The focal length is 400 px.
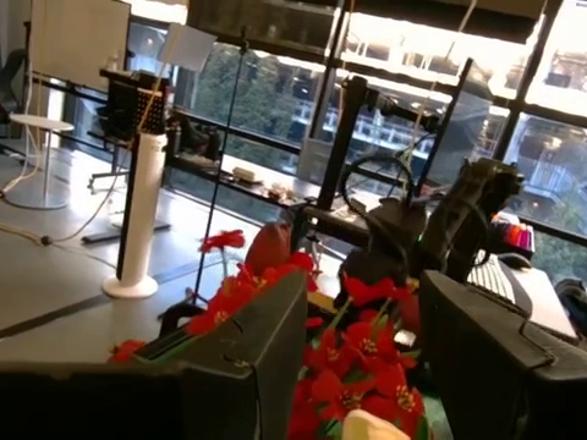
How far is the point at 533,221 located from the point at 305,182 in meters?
2.001

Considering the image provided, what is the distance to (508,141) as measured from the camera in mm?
3206

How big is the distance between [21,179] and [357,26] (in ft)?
11.217

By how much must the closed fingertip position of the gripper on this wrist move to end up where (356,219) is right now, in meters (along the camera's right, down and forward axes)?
(0.179, -0.022, 1.120)

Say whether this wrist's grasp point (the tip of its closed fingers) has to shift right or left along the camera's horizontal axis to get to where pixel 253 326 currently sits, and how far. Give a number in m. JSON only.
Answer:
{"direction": "left", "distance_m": 0.026}

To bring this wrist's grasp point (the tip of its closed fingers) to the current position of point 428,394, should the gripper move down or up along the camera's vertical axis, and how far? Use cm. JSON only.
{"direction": "down", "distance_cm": 13.8}

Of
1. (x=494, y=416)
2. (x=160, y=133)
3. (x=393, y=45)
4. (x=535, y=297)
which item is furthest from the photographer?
(x=393, y=45)

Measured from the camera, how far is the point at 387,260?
42.6cm

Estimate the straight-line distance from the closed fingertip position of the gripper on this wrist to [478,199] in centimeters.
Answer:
49.9

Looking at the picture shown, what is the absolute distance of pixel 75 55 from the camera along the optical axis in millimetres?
3817

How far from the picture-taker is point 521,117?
10.329 ft

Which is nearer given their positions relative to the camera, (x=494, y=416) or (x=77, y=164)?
(x=494, y=416)

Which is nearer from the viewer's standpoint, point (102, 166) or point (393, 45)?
point (393, 45)

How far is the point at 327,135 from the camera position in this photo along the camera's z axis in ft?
12.249

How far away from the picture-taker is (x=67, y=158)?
4664 millimetres

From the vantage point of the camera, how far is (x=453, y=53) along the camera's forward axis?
127.27 inches

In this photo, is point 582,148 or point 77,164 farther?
point 77,164

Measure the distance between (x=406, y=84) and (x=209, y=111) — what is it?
206.9 centimetres

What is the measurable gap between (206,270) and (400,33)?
8.475ft

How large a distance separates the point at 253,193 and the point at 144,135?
683mm

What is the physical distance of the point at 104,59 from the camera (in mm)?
3745

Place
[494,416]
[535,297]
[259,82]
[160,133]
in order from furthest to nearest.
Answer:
[259,82] → [160,133] → [535,297] → [494,416]

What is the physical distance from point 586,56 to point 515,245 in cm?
179.7

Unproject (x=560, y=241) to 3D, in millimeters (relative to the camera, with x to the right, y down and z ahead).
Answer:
(2271, 182, 3173)

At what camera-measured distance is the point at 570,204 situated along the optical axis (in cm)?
311.4

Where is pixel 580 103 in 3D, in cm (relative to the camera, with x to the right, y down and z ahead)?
(227.9, -93.1, 295.7)

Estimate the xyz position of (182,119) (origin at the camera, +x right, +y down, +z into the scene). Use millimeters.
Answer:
(-733, -672, 2713)
